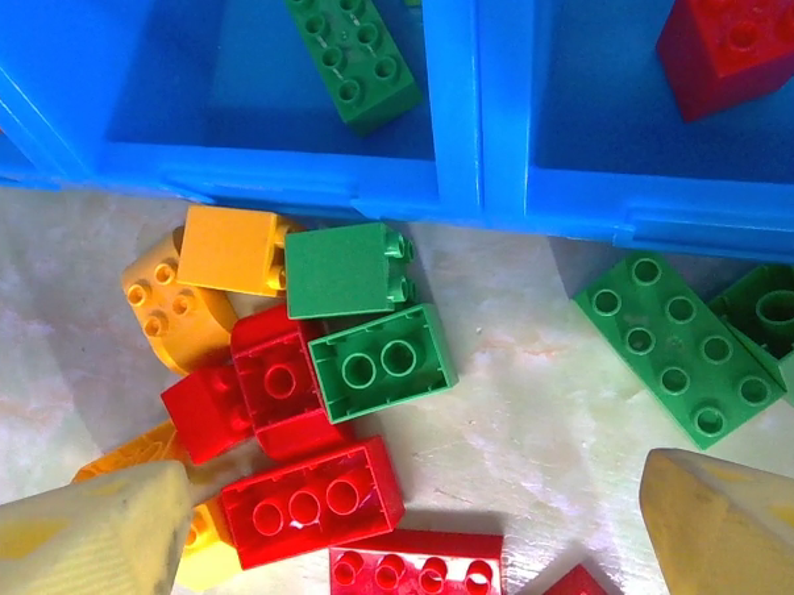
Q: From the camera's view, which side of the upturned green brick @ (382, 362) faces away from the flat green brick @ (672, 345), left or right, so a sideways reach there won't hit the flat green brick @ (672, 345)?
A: left
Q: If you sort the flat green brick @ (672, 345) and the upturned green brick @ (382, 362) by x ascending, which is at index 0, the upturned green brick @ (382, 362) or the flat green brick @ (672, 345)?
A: the upturned green brick
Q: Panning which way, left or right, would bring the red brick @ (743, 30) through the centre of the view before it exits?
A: right
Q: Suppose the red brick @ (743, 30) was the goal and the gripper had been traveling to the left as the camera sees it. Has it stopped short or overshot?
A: overshot
